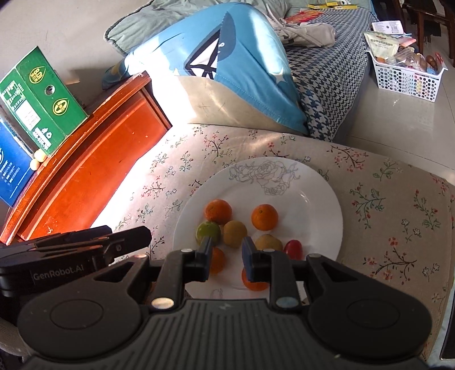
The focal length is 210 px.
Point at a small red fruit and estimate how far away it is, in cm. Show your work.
Pixel: (293, 248)
Edge pixels: (283, 250), (303, 250)
Size in pixels = 303 - 283 = 20 px
True size ≈ 1.9 cm
Depth = focal length * true size / size in pixels = 210 * 1.9 / 20 = 19.9 cm
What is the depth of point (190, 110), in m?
0.416
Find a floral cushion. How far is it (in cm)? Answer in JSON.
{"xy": [384, 205], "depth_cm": 18.8}
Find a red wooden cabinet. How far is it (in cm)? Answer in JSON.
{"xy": [94, 159], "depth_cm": 38.1}
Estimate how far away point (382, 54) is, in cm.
60.1
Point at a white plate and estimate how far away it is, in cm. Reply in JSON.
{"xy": [307, 193], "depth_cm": 23.0}
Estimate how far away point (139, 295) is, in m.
0.069
